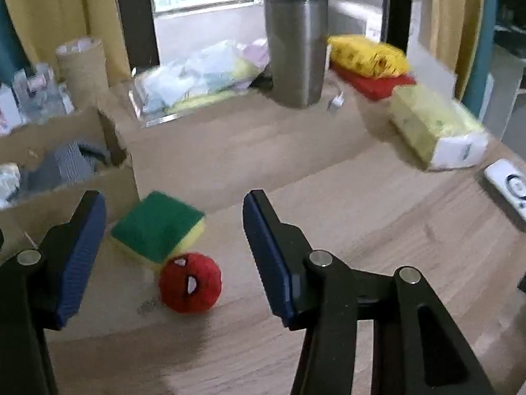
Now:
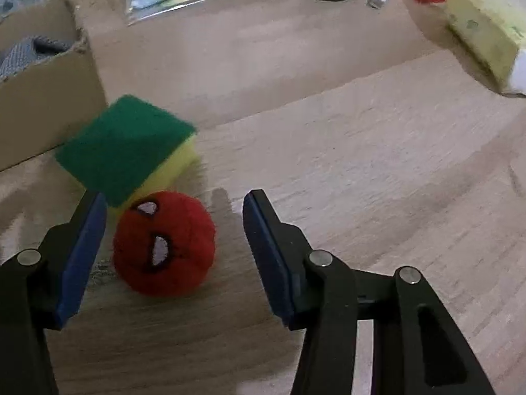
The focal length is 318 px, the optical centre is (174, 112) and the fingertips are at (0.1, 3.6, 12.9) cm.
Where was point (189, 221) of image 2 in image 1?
[207, 268]
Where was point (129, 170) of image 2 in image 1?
[162, 241]
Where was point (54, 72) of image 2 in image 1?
[110, 178]
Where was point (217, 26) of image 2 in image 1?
[212, 132]
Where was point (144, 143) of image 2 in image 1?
[171, 223]
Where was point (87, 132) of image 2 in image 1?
[129, 216]
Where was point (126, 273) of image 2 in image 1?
[169, 300]
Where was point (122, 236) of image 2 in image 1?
[165, 279]
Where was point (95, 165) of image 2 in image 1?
[137, 237]
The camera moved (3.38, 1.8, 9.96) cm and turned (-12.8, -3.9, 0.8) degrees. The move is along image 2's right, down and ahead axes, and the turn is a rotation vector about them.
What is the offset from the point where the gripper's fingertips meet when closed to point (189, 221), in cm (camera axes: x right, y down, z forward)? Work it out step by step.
Match in image 1: (207, 268)
Lens distortion: too large to triangulate
Estimated depth ≈ 12.8 cm
Right of the camera ≈ 0.7 cm
Down from the camera ≈ 4.6 cm
From the fingertips = (right, down, depth) - fingertips = (0.7, 4.6, 12.8) - (0.1, 3.6, 12.9) = (0.6, 1.0, -0.1) cm
Between the fingers? yes
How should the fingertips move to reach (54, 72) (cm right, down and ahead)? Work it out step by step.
Match in image 1: (110, 178)
Lens distortion: small
Corrected for the turn = (110, 178) rotated by (12.8, 3.9, -0.8) degrees = (134, 106)
Shift in x = 134 - 54 = 80 px
Pixels from centre = 134 - 174 = -40 px
Depth = (focal length · move right - pixels from centre · move ahead) / shift = (318 · 3.38 - (-40) · 9.96) / 80 = (1074.84 - (-398.4)) / 80 = 1473.24 / 80 = 18.4 cm
Right of the camera ≈ -7.3 cm
Down from the camera ≈ -2.4 cm
From the fingertips = (right, down, depth) - fingertips = (-7.3, -2.4, 18.4) - (0.1, 3.6, 12.9) = (-7.4, -6.0, 5.5) cm
Between the fingers? no
